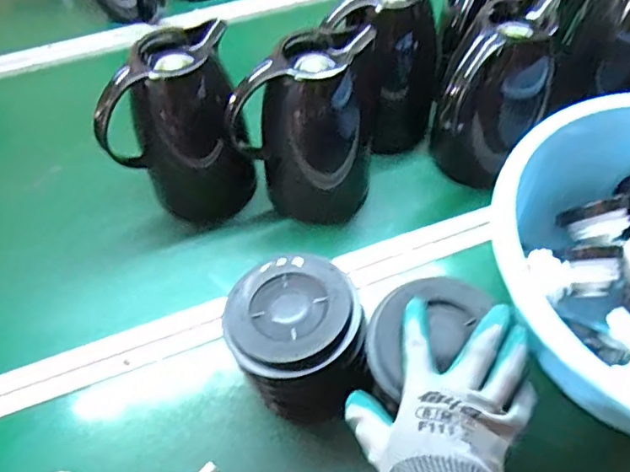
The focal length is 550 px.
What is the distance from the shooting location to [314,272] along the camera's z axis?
493 millimetres

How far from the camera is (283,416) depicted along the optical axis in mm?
517

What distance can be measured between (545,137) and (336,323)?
0.939 ft

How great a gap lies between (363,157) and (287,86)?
5.50 inches

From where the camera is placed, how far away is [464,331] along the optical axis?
0.460 meters

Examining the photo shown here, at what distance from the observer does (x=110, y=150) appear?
559 mm

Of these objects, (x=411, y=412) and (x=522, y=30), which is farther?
(x=522, y=30)

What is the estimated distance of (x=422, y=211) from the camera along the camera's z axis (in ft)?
2.248

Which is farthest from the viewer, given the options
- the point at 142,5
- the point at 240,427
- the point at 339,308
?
the point at 142,5

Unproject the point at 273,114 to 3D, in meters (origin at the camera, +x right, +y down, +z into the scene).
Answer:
(-0.043, -0.128, 0.575)

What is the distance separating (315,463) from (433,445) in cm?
16.3

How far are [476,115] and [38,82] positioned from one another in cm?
65.6

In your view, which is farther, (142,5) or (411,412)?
(142,5)

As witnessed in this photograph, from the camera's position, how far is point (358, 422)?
43.0cm

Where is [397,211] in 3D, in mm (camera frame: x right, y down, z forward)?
(104, -31, 686)

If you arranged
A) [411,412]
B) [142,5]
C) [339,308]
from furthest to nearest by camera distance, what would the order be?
1. [142,5]
2. [339,308]
3. [411,412]

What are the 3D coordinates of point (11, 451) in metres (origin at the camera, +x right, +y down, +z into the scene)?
(-0.282, 0.200, 0.513)

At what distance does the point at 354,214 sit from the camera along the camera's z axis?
0.686 metres

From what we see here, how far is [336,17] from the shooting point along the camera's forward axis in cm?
60.4

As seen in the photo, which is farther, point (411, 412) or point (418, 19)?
point (418, 19)

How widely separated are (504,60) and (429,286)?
10.68 inches

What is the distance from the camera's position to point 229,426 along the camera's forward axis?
1.701 ft

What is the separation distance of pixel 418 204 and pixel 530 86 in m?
0.187
